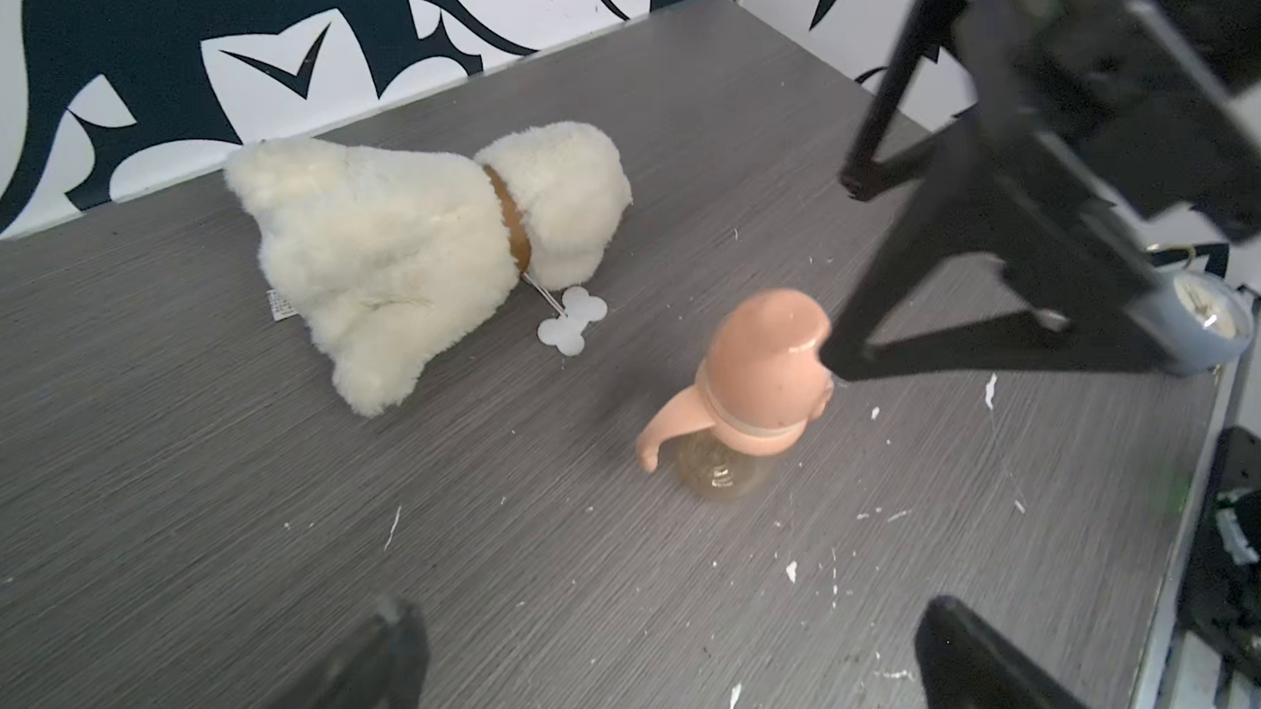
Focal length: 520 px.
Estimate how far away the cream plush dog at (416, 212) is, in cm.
31.6
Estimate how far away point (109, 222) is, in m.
0.373
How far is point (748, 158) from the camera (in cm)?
54.3
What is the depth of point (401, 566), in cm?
28.7
